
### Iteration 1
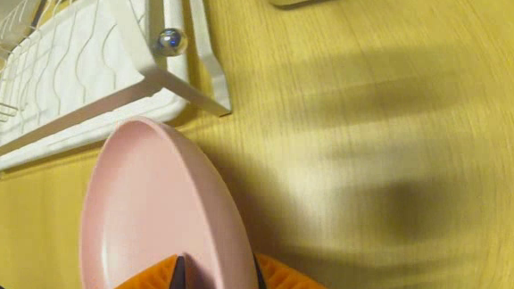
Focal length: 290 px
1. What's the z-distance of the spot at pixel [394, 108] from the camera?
Roughly 16.5 cm.
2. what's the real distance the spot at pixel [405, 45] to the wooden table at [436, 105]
Roughly 5.2 cm.
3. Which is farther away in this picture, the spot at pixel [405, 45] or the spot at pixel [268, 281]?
The spot at pixel [405, 45].
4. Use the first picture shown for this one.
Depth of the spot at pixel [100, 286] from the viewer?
Roughly 18.8 cm.

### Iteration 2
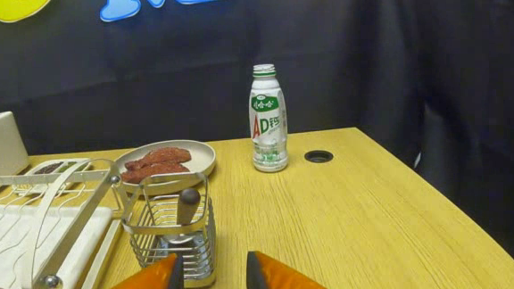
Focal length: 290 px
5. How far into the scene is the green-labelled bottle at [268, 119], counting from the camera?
Roughly 46.7 cm.
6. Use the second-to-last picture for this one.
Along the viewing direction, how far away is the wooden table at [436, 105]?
Roughly 15.6 cm.

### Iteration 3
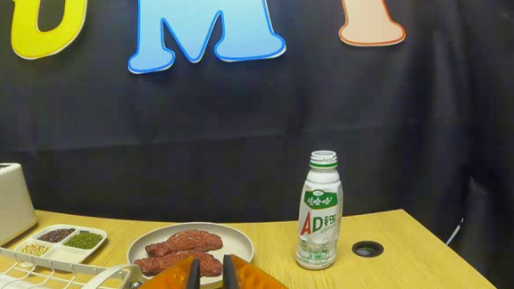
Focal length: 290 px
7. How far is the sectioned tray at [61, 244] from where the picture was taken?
Roughly 41.3 cm.
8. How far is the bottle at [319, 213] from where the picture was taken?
Roughly 37.7 cm.
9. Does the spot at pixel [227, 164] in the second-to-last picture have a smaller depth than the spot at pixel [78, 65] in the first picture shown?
No.

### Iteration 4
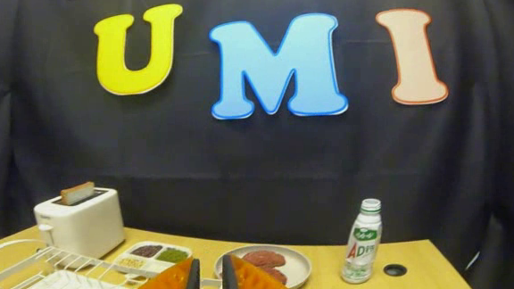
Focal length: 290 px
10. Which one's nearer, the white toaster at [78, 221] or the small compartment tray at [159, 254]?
The white toaster.
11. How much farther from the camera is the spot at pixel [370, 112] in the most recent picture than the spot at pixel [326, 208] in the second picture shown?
31.5 cm.
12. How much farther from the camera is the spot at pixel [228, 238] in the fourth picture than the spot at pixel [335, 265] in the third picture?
35.1 cm.

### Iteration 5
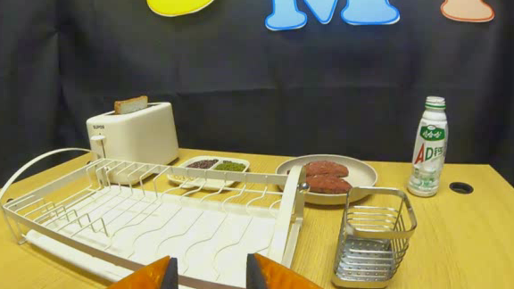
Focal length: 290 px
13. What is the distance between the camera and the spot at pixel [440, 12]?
Roughly 55.4 cm.
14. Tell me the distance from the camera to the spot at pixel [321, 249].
Roughly 35.2 cm.
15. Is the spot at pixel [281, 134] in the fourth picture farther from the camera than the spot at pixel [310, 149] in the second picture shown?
Yes.
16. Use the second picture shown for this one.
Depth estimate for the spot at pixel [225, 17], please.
Roughly 61.1 cm.
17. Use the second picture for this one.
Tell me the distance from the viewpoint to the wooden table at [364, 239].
Roughly 29.8 cm.
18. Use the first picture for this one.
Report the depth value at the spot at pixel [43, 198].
Roughly 25.9 cm.
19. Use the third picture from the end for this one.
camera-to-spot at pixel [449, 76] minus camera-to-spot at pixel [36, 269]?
Roughly 25.6 cm.
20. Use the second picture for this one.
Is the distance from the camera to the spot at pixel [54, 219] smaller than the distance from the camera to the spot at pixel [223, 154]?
Yes.
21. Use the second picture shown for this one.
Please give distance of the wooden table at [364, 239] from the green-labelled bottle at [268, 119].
Roughly 25.9 cm.
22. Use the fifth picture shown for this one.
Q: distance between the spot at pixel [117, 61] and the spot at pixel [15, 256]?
Roughly 76.3 cm.
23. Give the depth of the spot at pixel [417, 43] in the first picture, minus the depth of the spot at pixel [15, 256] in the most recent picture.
-11.2 cm.
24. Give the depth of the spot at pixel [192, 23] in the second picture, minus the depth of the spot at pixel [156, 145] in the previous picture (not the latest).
-16.5 cm.
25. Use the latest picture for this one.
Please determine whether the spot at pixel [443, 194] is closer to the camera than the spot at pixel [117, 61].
Yes.
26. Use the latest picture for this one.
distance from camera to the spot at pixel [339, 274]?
Roughly 27.4 cm.
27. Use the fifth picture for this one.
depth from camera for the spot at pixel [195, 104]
Roughly 81.2 cm.
